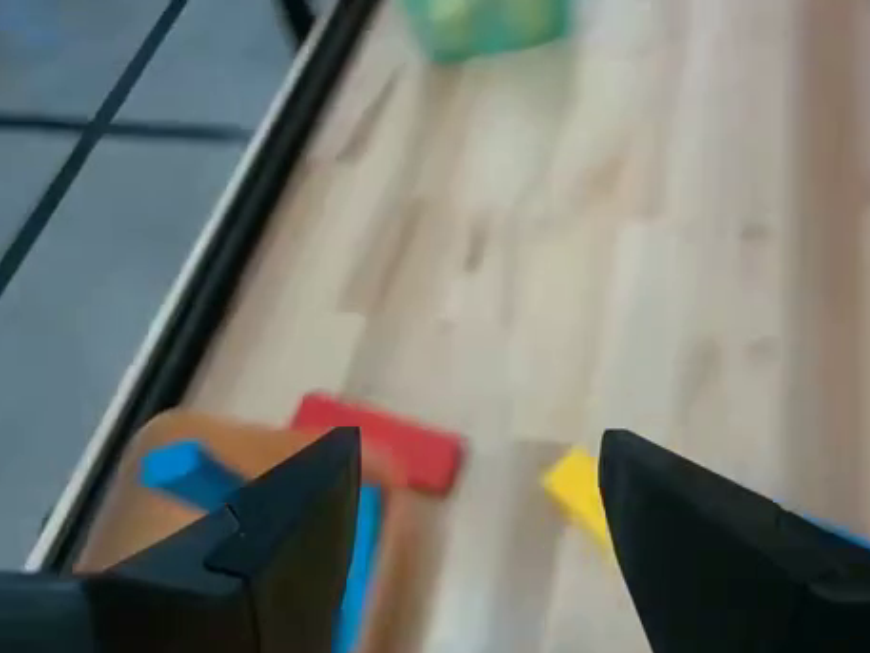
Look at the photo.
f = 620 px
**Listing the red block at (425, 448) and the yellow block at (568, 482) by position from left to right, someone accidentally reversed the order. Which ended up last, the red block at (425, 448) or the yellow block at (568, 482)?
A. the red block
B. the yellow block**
A

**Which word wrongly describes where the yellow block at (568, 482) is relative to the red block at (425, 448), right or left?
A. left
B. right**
A

